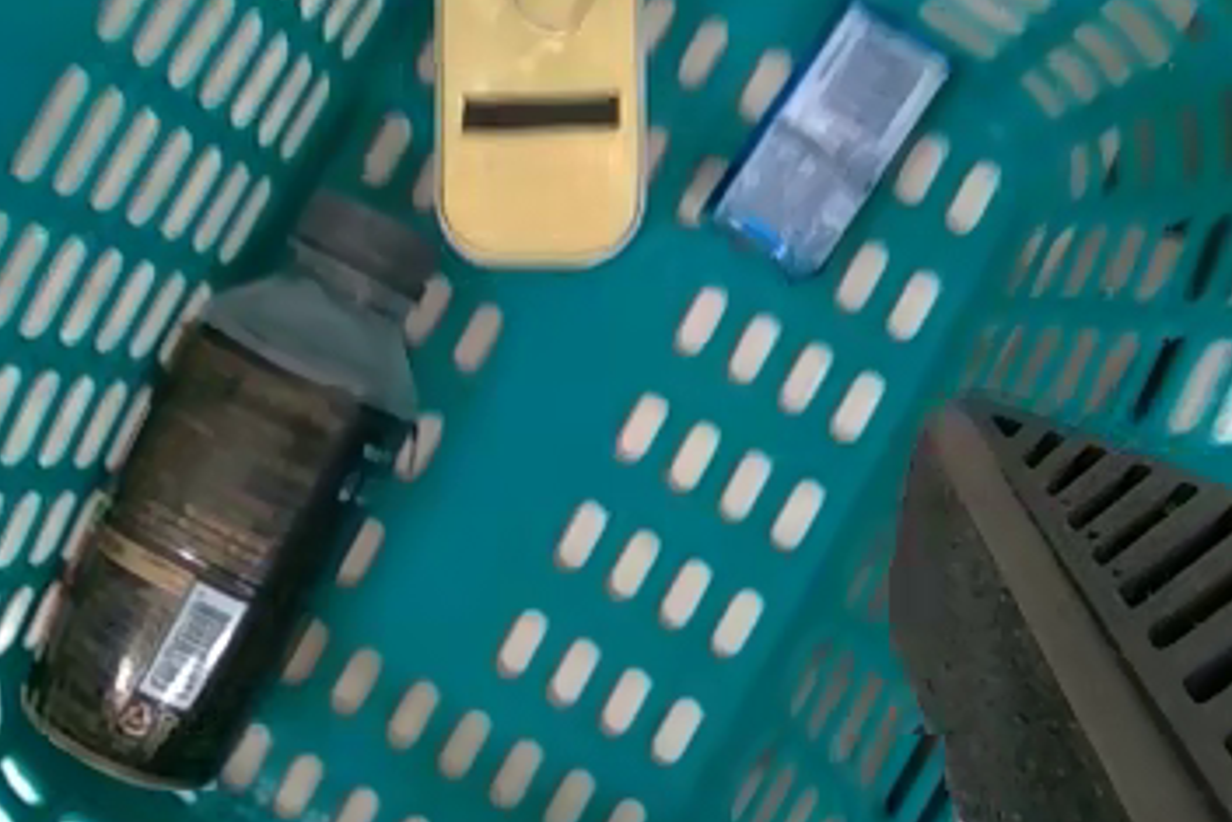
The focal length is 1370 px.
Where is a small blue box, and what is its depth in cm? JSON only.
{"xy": [841, 117], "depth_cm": 39.2}
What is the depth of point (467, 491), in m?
0.418
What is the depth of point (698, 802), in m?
0.409
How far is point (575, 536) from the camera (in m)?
0.418
